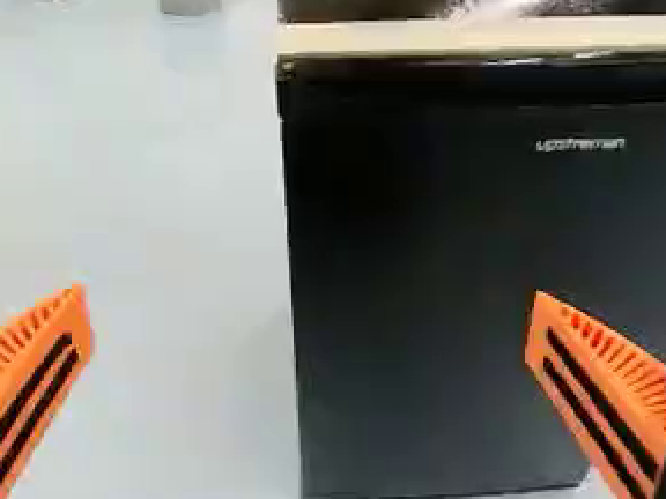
Operator: How much further from the lens than the pale strip at (546, 35) is the point at (26, 31)? Use cm.
Robot: 167.0 cm
Operator: Who's closer to the camera, the point at (156, 229) or the point at (431, 246)?
Robot: the point at (431, 246)
Operator: What depth does the camera see the point at (396, 366) at? Use cm.
Robot: 67.1 cm
Operator: Distance of the point at (167, 276) from the lens? Use cm.
Robot: 127.2 cm
Operator: What depth does the camera see the point at (301, 142) at? Use cm.
Robot: 42.7 cm
Operator: Work out how far the pale strip at (546, 35) is from the point at (167, 276). Use cm.
Robot: 103.5 cm
Operator: Give me the range from the camera to the point at (391, 54). Use cm.
Robot: 40.4 cm
Operator: I need the actual distance from the point at (156, 229) to the point at (301, 142), not the on-screen one. Use cm.
Robot: 103.3 cm
